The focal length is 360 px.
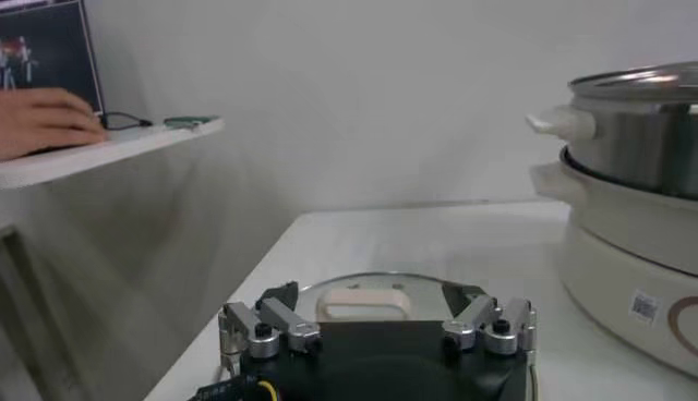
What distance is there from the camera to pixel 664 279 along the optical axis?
0.264m

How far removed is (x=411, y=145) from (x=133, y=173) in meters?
0.603

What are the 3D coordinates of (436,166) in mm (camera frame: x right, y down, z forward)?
(155, -69, 660)

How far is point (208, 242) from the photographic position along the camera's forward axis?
31.55 inches

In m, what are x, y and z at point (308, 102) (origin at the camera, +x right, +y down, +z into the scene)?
(-0.083, -0.188, 0.667)

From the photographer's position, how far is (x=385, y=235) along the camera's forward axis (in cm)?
57.8

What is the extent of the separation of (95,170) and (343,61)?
60.9cm

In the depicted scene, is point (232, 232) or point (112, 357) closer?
point (232, 232)

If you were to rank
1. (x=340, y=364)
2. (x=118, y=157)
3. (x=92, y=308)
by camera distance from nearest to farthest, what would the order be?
1. (x=340, y=364)
2. (x=118, y=157)
3. (x=92, y=308)

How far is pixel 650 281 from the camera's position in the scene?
0.893ft

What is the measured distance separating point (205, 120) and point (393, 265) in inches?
14.13

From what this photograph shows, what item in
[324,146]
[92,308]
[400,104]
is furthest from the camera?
[92,308]

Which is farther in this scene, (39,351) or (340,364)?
(39,351)

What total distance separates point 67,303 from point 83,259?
0.165 meters

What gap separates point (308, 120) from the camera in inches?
26.67

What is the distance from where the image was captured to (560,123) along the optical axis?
0.308 meters

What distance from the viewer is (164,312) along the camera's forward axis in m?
0.891

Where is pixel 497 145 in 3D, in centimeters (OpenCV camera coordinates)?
(25.6, -10.3, 62.8)

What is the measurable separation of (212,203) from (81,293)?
1.616 feet

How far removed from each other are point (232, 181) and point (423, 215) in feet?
1.299

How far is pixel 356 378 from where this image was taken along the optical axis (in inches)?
5.27

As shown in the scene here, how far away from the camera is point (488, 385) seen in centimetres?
13.0

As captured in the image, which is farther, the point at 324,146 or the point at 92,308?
the point at 92,308
